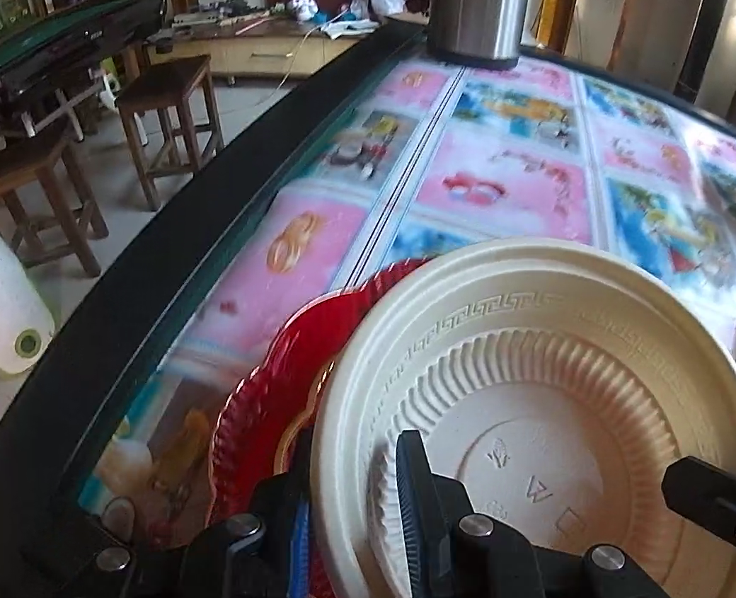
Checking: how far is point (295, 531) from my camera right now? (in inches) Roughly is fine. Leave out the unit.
3

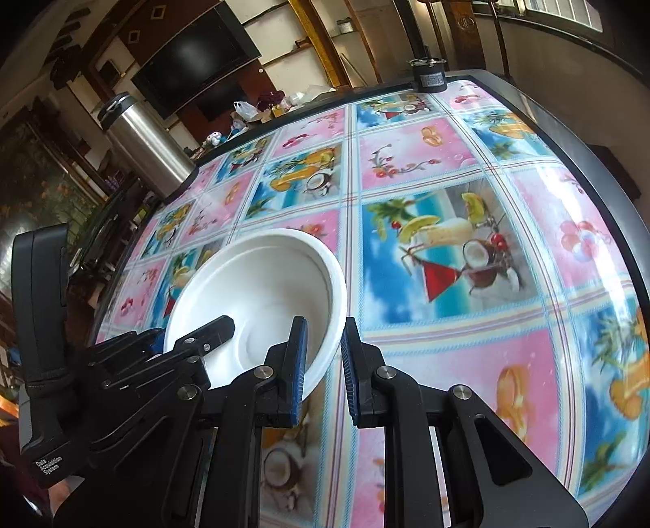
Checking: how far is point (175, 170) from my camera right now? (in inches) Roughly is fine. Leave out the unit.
19

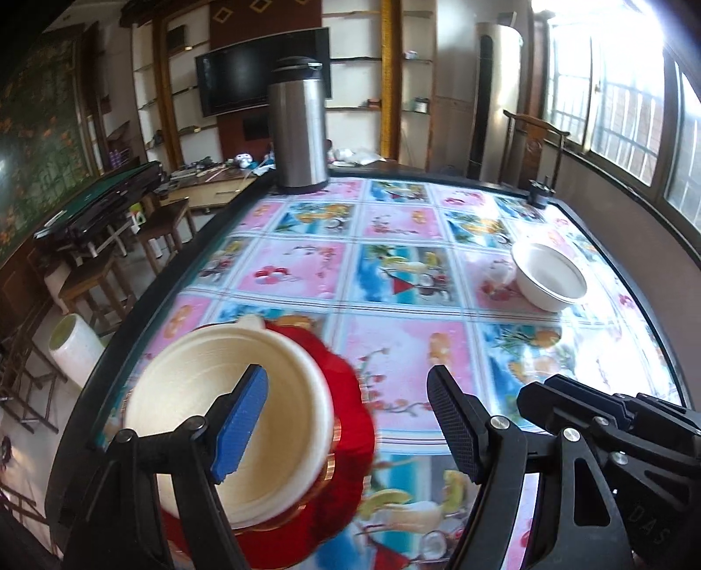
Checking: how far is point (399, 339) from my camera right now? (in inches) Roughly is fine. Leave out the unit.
11

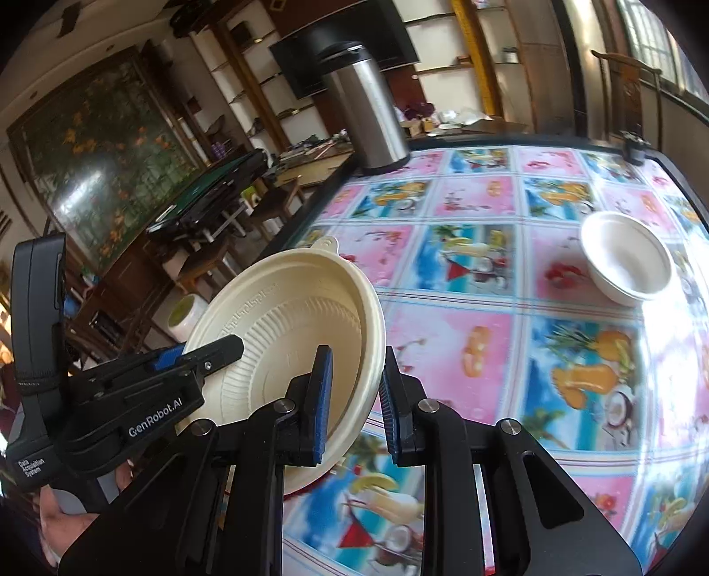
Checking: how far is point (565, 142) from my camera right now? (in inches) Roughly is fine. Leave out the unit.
16

